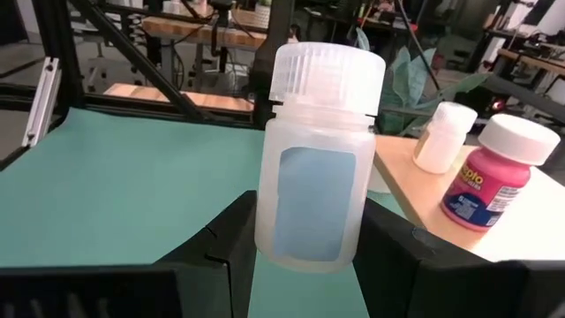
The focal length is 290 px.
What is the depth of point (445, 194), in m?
0.23
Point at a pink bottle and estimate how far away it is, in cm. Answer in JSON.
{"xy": [518, 142], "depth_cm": 17.2}
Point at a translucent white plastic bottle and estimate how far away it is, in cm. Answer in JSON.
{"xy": [319, 151], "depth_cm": 7.6}
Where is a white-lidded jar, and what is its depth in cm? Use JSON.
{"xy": [450, 124], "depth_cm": 24.8}
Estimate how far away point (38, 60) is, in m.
2.93
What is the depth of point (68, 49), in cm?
47.0
